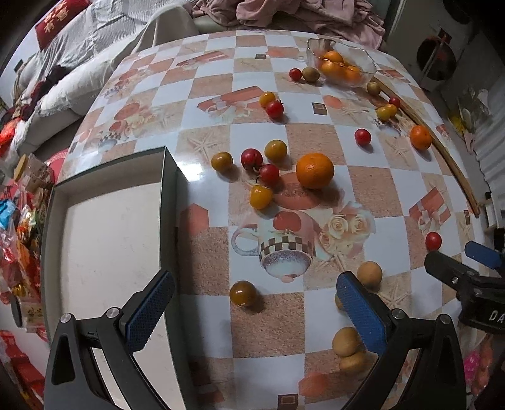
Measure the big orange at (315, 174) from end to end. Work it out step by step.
Actual size ≈ 3.4 cm
Edge pixels: (315, 152), (315, 189)
Size in pixels = 189 − 152 = 37 px
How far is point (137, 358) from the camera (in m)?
0.130
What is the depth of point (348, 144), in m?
0.209
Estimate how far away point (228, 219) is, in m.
0.182
